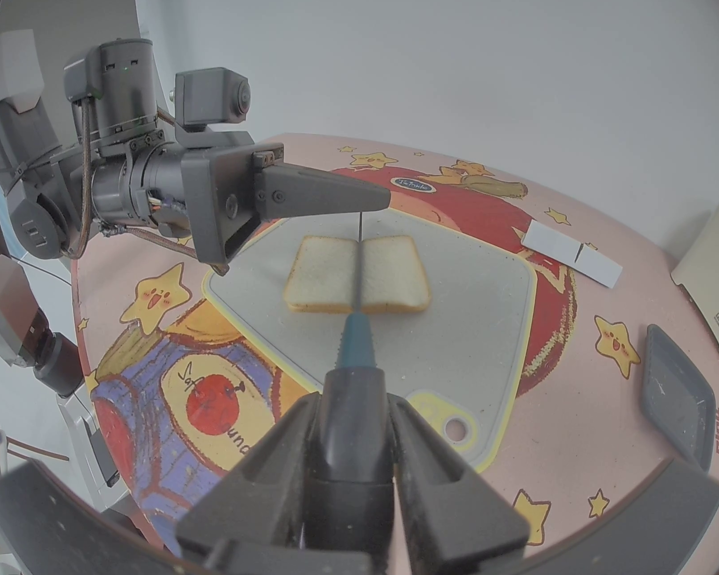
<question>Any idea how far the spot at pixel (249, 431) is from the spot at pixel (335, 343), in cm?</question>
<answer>7.3 centimeters</answer>
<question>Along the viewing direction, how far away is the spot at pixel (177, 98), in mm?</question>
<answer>73 millimeters</answer>
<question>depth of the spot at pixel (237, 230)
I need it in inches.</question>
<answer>4.0 inches</answer>
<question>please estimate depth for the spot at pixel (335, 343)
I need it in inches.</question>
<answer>5.7 inches</answer>
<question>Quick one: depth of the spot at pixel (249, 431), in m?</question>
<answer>0.110 meters</answer>
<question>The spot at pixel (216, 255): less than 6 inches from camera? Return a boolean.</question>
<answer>True</answer>
